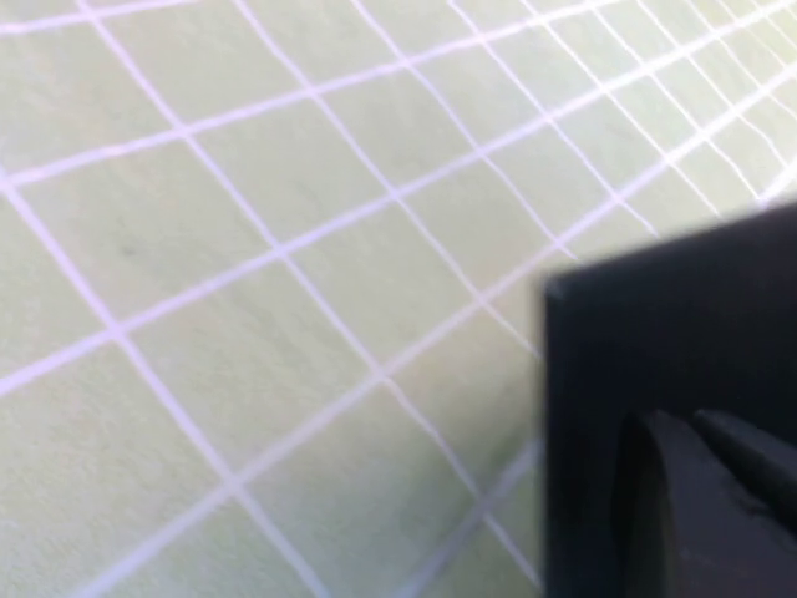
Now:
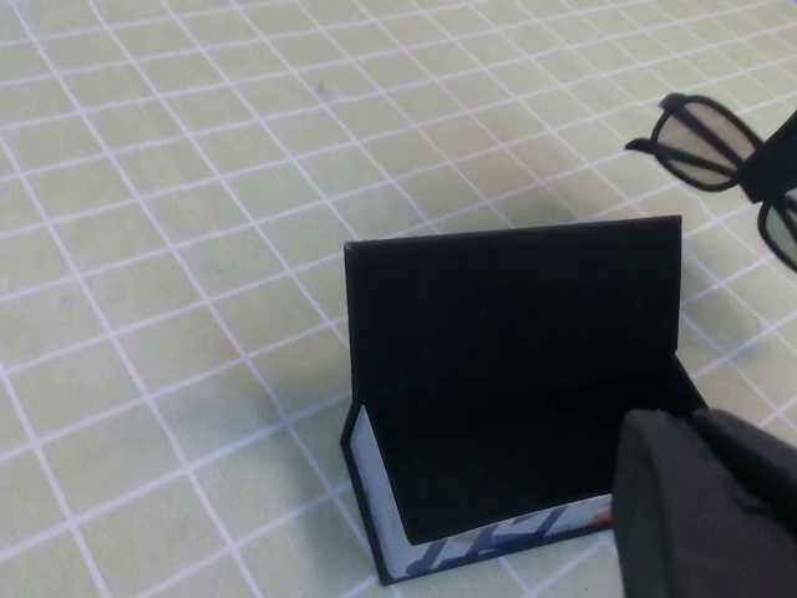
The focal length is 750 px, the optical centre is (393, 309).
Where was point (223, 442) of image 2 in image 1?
out of view
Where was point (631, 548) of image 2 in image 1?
on the gripper
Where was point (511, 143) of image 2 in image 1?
[547, 20]
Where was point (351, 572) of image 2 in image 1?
out of view
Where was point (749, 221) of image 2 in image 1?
out of view
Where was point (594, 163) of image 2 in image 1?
[648, 68]
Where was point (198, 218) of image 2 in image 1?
[56, 111]
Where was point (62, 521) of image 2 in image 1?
out of view
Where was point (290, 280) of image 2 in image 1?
[282, 268]
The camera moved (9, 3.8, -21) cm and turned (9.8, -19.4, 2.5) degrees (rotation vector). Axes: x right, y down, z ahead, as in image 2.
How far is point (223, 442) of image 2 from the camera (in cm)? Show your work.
Same point in image 1: out of view, so can't triangulate
Estimated depth: about 32.6 cm
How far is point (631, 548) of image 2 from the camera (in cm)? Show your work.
Same point in image 1: it moves with the camera, so can't triangulate
Estimated depth: about 10.3 cm
